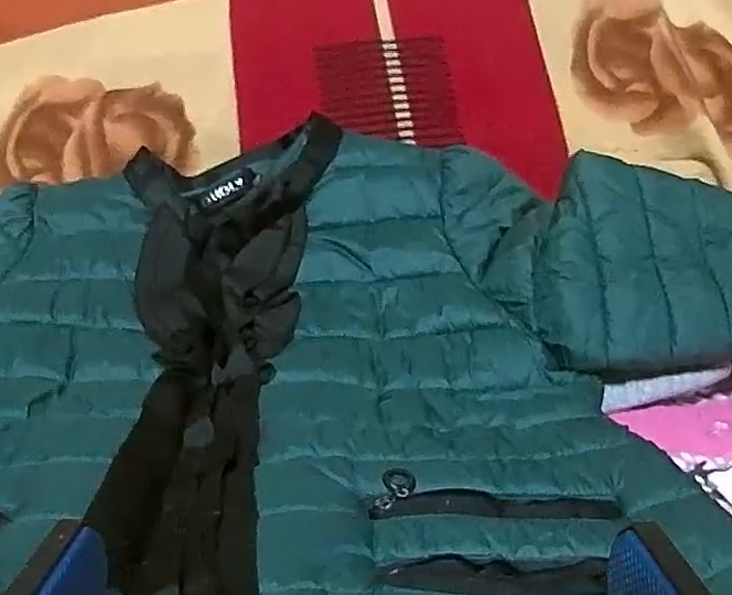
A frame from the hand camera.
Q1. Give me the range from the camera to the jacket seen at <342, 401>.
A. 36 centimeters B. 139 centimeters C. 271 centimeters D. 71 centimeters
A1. A. 36 centimeters

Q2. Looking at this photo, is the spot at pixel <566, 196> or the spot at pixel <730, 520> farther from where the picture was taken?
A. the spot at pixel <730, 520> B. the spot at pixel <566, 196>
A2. B. the spot at pixel <566, 196>

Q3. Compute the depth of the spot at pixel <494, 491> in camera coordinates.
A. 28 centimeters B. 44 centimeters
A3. A. 28 centimeters

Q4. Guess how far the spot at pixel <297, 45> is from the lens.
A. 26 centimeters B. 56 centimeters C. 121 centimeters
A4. B. 56 centimeters

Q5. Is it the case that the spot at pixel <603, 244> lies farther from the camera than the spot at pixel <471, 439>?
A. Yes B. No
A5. A. Yes

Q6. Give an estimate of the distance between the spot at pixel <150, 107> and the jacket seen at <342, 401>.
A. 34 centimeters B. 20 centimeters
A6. A. 34 centimeters

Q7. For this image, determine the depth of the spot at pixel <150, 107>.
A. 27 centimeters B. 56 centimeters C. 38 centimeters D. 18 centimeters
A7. B. 56 centimeters

